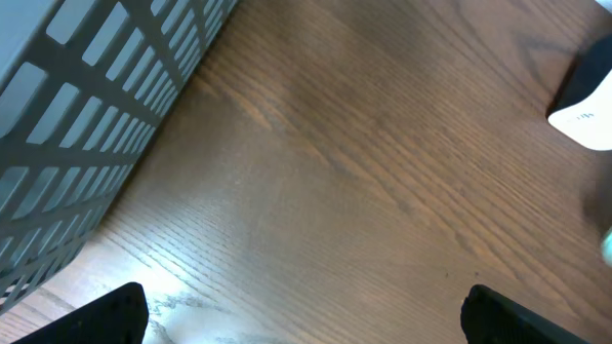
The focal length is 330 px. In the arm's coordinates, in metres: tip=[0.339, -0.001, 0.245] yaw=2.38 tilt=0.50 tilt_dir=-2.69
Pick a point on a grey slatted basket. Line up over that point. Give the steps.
Grey slatted basket: pixel (65, 126)
Spot straight below the gripper: (255, 219)
Error right in the picture ≈ -0.093 m
Error up in the picture ≈ 0.058 m
Picture right, in the arm's axes = (cos(yaw), sin(yaw)) = (cos(2.38), sin(2.38)) = (-0.724, 0.690)
Picture up, in the arm's axes = (-sin(yaw), cos(yaw)) = (-0.690, -0.724)
Move = error right · picture right + error up · picture up = -0.093 · (-0.724, 0.690) + 0.058 · (-0.690, -0.724) = (0.027, -0.106) m
New position = tip + move = (0.339, -0.001) + (0.027, -0.106) = (0.366, -0.107) m
Distance to move = √(0.027² + (-0.106)²) = 0.109 m
Lined up to begin with (within 0.02 m)? 0.109 ≥ 0.02, so no
